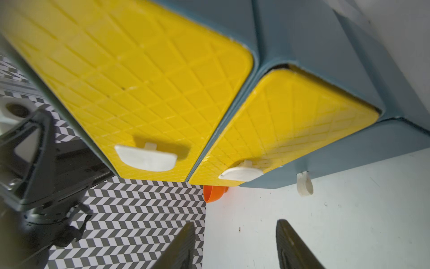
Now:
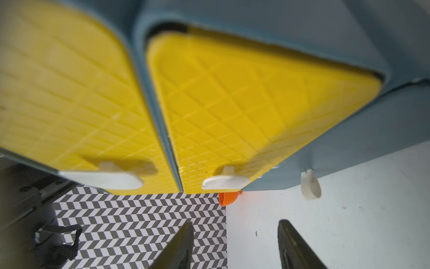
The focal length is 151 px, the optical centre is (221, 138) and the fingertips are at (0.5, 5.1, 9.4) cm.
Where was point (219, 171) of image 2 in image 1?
[236, 164]
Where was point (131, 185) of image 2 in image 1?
[164, 166]
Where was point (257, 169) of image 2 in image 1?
[268, 166]
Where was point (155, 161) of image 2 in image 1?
[194, 148]
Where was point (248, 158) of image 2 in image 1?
[267, 155]
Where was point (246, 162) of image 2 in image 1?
[264, 158]
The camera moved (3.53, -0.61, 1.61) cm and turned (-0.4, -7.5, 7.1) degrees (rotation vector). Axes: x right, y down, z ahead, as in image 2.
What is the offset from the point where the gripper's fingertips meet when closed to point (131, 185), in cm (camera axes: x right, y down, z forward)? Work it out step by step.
Same point in image 1: (164, 166)
Lens distortion: small
With the camera's turn undone = (164, 166) rotated by (0.4, 7.5, -7.1) degrees = (189, 169)
Disparity in x = 189 - 131 = 58 px
Pixels from centre = 189 - 221 = -32 px
Depth = (focal length · move right - pixels from centre · move ahead) / disparity = (151 · 3.53 - (-32) · 1.61) / 58 = (533.03 - (-51.52)) / 58 = 584.55 / 58 = 10.1 cm
Right of the camera ≈ -6.1 cm
Down from the camera ≈ 2.9 cm
Offset = (right, down, depth) - fingertips = (-6.1, 2.9, 10.1) - (0.5, 5.1, 9.4) = (-6.6, -2.2, 0.7) cm
Is that point where the fingertips would close? no
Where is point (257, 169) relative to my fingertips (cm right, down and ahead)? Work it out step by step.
Same point in image 1: (268, 166)
Lens distortion: small
With the camera's turn undone = (268, 166) rotated by (0.4, 7.5, -7.1) degrees = (294, 159)
Disparity in x = 294 - 257 = 37 px
Pixels from centre = 294 - 221 = 73 px
Depth = (focal length · move right - pixels from centre · move ahead) / disparity = (151 · 3.53 - 73 · 1.61) / 37 = (533.03 - 117.53) / 37 = 415.5 / 37 = 11.2 cm
Right of the camera ≈ 2.7 cm
Down from the camera ≈ 2.1 cm
Offset = (right, down, depth) - fingertips = (2.7, 2.1, 11.2) - (0.5, 5.1, 9.4) = (2.2, -3.0, 1.8) cm
Is that point where the fingertips would close? no
